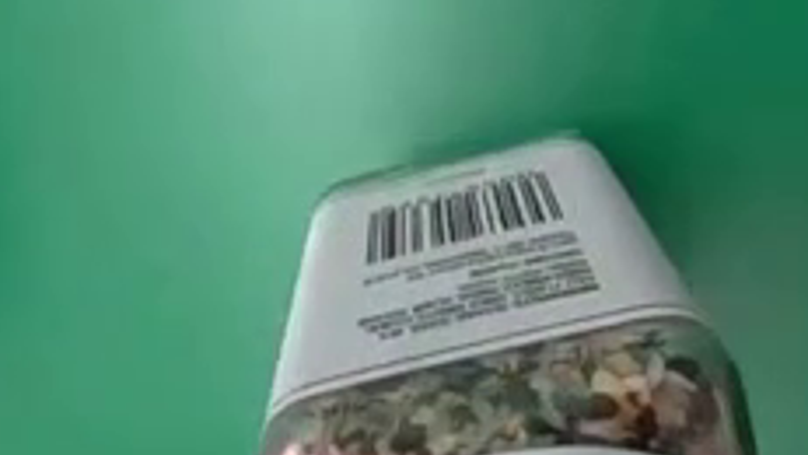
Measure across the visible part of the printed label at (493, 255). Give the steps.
Actual size ~ 3.9 cm
Edge pixels: (293, 302), (640, 221)
Size in pixels = sqrt((640 - 293)**2 + (302 - 221)**2) = 356 px
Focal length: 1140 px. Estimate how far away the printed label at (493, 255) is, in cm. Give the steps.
Depth = focal length * actual size / size in pixels = 1140 * 3.9 / 356 = 12.5 cm
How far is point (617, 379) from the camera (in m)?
0.09
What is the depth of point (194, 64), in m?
0.18
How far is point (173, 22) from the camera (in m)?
0.18
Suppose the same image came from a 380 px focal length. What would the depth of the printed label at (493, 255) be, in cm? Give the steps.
Depth = focal length * actual size / size in pixels = 380 * 3.9 / 356 = 4.2 cm
